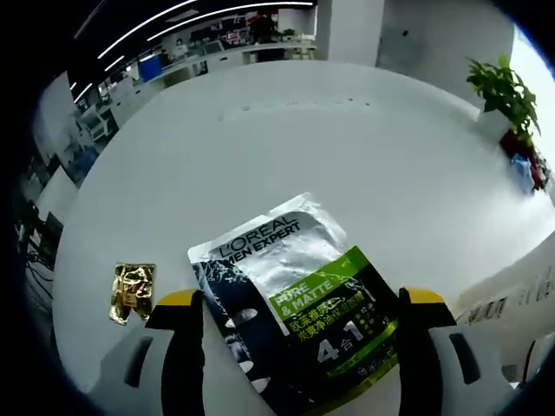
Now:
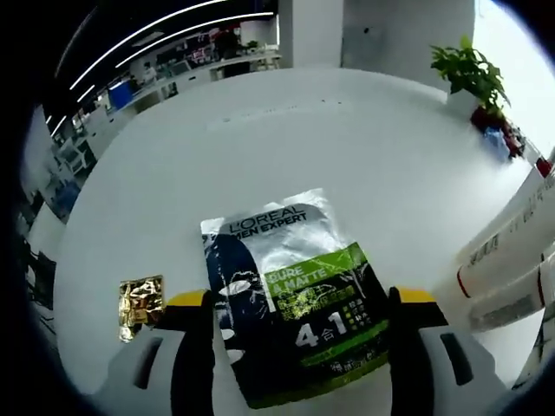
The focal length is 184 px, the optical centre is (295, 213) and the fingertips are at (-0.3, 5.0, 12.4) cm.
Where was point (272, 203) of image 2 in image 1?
[261, 216]
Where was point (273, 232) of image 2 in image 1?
[268, 250]
